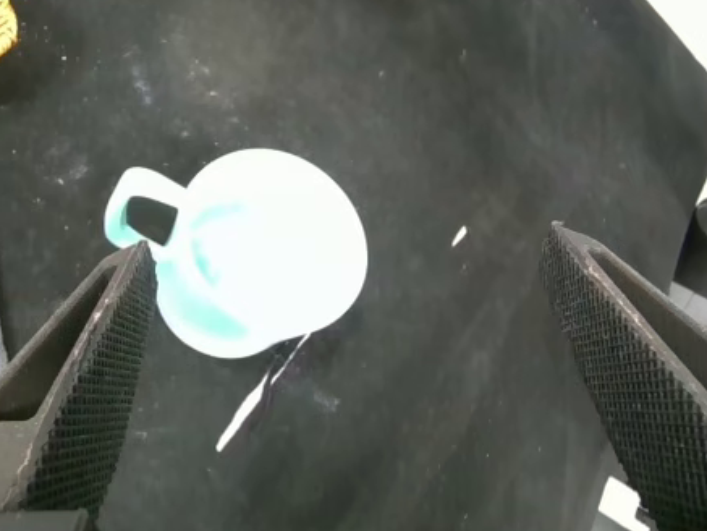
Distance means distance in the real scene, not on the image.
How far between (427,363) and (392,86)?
0.210 meters

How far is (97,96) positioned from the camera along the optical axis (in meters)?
0.284

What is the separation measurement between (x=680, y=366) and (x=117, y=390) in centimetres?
9.5

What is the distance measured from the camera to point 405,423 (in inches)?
12.50

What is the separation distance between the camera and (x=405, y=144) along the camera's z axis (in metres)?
0.392

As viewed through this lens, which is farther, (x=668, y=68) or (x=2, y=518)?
(x=668, y=68)

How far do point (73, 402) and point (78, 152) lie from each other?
0.779 feet

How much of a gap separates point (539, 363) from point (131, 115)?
320mm

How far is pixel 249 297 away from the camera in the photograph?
194 mm

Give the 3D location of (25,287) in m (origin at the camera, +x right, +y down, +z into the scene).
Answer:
(-0.158, 0.011, 0.236)

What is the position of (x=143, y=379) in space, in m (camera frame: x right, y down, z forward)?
(-0.105, 0.057, 0.251)

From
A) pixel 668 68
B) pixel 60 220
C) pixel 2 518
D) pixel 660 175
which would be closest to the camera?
pixel 2 518

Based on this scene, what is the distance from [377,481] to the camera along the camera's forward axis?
11.67 inches

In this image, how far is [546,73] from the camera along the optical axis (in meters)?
0.512

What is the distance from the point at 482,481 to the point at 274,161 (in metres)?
0.241

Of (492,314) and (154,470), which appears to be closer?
(154,470)

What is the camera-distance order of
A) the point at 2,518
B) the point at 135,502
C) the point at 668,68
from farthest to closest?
1. the point at 668,68
2. the point at 135,502
3. the point at 2,518

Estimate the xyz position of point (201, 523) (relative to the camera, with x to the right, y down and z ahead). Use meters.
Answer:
(-0.073, 0.124, 0.243)

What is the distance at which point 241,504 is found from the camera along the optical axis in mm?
255

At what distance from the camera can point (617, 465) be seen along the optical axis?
15.91 inches

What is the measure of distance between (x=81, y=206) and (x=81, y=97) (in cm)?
6.6

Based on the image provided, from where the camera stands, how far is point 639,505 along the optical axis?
1.324 feet

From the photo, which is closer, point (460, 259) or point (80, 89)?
point (80, 89)
